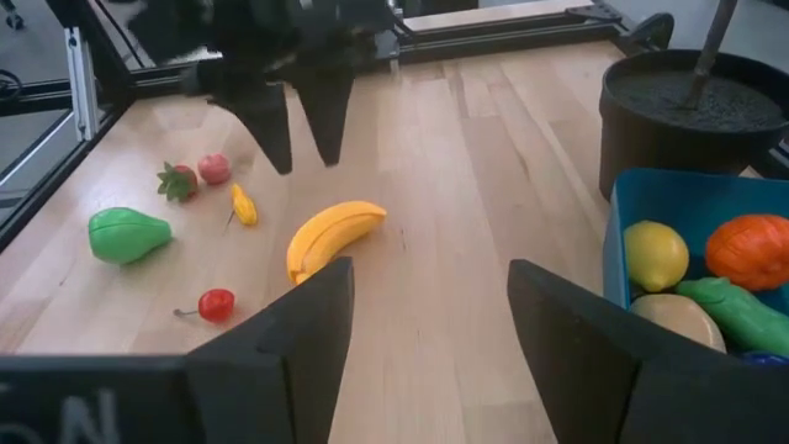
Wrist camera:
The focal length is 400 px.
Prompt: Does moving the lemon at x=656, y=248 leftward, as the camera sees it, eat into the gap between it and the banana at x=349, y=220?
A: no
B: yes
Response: B

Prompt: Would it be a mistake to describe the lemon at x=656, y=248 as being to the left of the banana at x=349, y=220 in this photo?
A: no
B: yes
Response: B

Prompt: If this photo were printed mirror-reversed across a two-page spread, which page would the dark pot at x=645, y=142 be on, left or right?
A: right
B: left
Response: B

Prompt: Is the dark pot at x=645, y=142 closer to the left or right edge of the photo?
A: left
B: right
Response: B

